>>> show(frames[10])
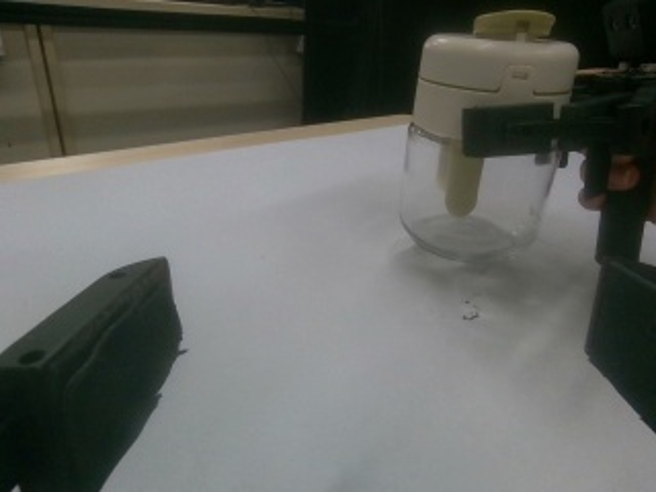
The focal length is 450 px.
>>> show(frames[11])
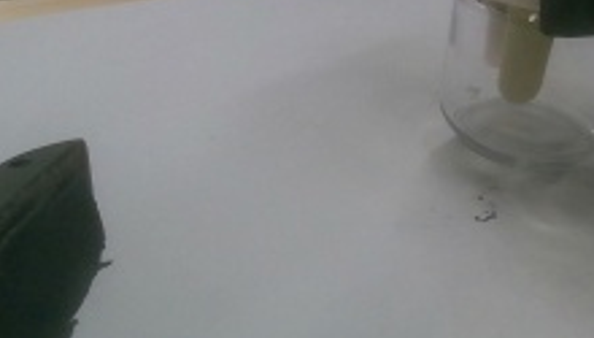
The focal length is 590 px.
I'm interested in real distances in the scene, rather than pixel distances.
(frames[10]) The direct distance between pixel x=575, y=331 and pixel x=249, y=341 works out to 0.183 m.
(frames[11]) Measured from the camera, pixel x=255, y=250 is 0.225 m away.
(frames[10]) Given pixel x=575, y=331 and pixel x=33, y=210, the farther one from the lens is pixel x=33, y=210.
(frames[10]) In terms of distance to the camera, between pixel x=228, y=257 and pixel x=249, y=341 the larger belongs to pixel x=228, y=257.
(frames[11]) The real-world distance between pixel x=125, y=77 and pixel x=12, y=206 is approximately 0.274 m.
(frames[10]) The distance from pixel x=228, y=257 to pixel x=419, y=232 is 0.119 m.
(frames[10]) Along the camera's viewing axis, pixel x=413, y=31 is 1.171 m out.
